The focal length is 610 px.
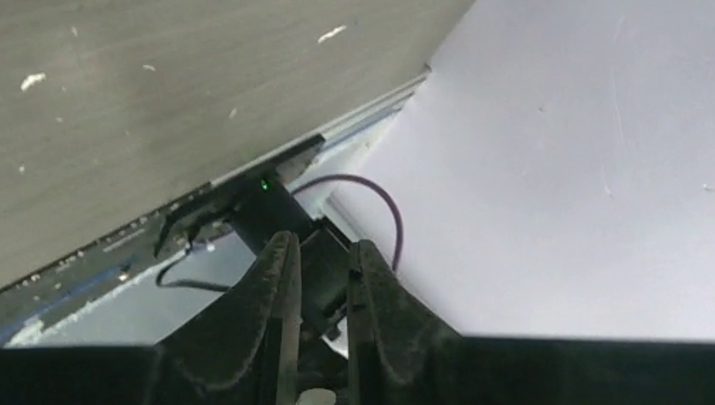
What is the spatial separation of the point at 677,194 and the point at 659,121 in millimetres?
82

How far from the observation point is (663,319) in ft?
2.357

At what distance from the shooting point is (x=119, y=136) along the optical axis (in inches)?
12.64

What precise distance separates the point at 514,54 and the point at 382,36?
0.726ft

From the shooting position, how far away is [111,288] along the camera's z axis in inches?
20.22

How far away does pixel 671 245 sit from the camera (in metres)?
0.675

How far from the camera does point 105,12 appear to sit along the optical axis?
9.10 inches

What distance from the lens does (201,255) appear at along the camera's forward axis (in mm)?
648

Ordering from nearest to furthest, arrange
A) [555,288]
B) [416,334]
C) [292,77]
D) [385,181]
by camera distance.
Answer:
1. [416,334]
2. [292,77]
3. [555,288]
4. [385,181]

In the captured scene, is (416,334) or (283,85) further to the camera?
(283,85)

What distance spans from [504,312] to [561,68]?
35.2 centimetres

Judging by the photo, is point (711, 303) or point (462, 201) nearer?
point (711, 303)

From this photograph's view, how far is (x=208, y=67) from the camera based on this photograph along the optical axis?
332 millimetres

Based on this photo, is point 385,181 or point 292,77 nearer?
point 292,77

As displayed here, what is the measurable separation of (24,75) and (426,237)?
686mm

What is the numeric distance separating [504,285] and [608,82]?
31.2cm

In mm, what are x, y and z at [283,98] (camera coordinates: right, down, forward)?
(-56, -79, 457)

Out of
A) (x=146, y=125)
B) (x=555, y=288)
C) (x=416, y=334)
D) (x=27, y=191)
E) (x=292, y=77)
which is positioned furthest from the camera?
(x=555, y=288)

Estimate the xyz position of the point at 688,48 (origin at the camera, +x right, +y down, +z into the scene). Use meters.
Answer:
(0.309, -0.144, 0.573)

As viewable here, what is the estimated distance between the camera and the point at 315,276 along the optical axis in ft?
1.677

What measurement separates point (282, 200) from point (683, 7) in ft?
1.331

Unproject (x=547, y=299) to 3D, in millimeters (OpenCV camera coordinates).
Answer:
(241, 122, 801)

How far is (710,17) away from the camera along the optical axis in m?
0.551
